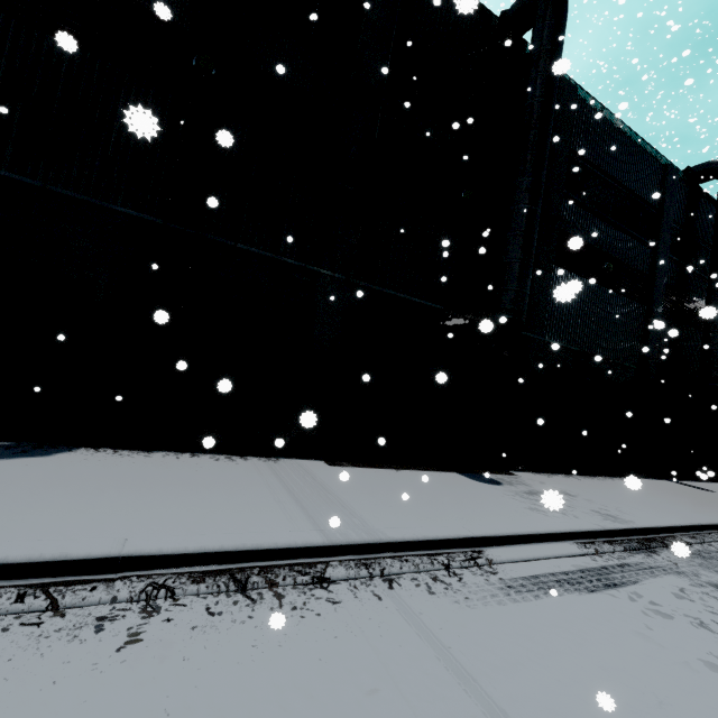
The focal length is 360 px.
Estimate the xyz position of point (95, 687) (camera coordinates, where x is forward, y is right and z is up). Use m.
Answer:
(2.55, -1.87, -2.33)

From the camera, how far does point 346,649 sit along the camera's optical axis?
3.31 metres

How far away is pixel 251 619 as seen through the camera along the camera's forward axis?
349 centimetres

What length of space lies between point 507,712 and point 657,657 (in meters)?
2.36

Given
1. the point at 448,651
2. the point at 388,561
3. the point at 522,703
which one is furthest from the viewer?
the point at 388,561

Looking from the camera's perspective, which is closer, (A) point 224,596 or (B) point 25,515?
(A) point 224,596

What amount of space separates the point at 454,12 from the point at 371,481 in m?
14.5

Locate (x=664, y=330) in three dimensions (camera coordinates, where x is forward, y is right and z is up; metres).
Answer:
(17.53, 14.93, 1.40)

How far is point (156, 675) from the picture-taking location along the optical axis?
272 centimetres

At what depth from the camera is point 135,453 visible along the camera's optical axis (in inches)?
288

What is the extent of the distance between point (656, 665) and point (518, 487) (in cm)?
656

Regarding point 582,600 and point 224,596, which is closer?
point 224,596

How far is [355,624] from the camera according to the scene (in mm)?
3680

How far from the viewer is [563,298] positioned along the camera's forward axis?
246 centimetres

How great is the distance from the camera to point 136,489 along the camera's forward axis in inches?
217

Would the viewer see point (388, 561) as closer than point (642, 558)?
Yes

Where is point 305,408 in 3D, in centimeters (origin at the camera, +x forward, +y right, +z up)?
(927, -138, -129)

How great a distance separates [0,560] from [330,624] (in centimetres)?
314

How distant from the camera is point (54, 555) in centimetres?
350

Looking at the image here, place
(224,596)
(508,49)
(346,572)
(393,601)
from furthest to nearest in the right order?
(508,49) > (346,572) > (393,601) > (224,596)

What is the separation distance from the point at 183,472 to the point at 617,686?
6641 millimetres

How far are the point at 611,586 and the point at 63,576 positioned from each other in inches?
285

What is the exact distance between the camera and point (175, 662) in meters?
2.86
